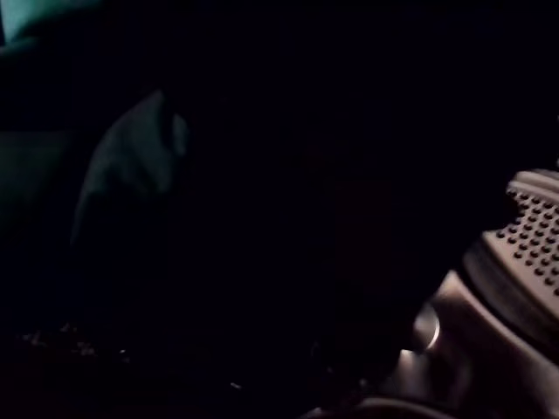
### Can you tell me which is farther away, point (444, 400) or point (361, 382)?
point (444, 400)

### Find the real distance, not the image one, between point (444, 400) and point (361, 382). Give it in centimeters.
roughly 12.4 cm

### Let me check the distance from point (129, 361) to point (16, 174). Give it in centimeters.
roughly 6.4 cm

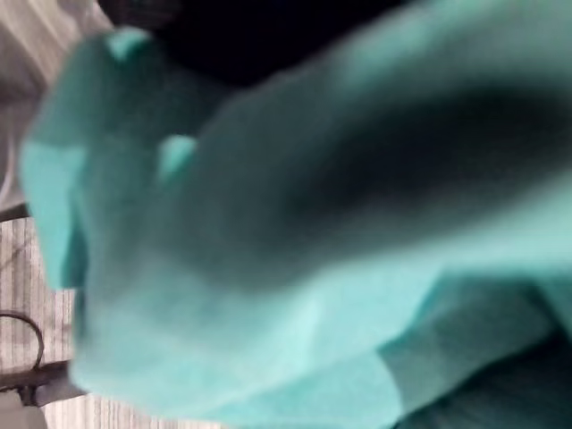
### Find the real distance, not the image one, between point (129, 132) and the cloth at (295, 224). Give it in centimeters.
roughly 4.7 cm

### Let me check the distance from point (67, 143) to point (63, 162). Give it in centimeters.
roughly 0.5 cm

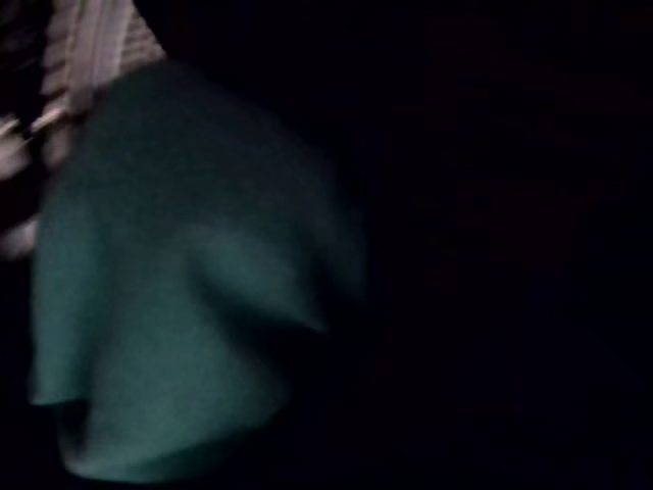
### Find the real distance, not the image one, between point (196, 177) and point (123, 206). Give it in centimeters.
roughly 1.7 cm

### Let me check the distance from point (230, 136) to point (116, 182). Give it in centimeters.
roughly 2.6 cm

